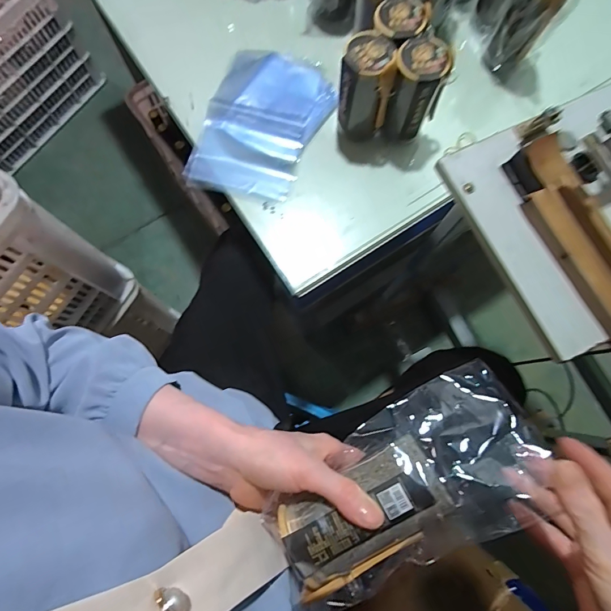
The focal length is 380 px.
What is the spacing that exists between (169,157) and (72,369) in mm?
865

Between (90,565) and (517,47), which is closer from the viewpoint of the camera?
(90,565)

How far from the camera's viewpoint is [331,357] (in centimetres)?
113.7

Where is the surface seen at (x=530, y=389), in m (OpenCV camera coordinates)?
(0.633, 0.237, 1.077)

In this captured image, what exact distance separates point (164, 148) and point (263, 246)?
2.201 feet

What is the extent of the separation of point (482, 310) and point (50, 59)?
1462 millimetres

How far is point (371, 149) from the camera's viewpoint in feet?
1.970

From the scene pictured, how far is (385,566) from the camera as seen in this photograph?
0.982 ft

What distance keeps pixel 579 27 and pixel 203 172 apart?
0.918m

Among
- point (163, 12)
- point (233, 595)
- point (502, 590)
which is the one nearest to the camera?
point (233, 595)

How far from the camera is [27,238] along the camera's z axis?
0.506 m

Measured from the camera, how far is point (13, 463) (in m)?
0.215

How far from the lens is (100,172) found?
1.234m

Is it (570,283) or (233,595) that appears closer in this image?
(233,595)

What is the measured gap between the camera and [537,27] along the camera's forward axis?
0.545 m

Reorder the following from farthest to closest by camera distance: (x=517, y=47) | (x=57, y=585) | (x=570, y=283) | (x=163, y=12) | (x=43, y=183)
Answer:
(x=43, y=183), (x=163, y=12), (x=517, y=47), (x=570, y=283), (x=57, y=585)

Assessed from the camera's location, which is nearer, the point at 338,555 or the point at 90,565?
the point at 90,565

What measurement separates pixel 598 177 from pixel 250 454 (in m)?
0.456

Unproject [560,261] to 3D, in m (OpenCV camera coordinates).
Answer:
(0.270, -0.046, 0.406)

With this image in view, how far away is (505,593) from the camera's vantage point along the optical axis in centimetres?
62.6

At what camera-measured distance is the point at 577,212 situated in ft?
1.261

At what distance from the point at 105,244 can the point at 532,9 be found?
3.725 ft

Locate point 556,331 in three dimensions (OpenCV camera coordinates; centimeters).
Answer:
(25.5, 2.6, 38.8)
